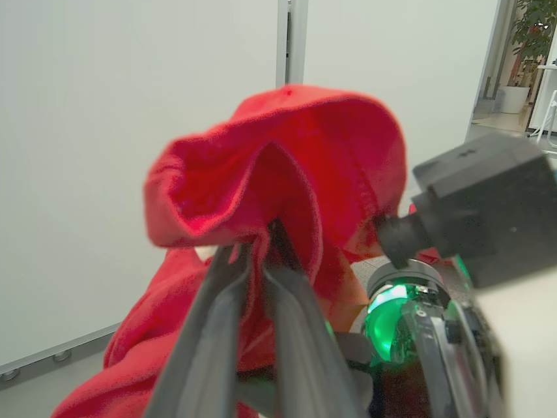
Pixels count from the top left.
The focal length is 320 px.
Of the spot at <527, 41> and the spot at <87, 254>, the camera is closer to the spot at <87, 254>.
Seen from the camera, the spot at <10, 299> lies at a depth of fifty centimetres.
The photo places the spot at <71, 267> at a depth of fifty-six centimetres.
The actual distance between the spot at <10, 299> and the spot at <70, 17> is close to forty-seven centimetres.
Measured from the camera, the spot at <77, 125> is forty-nine centimetres away.
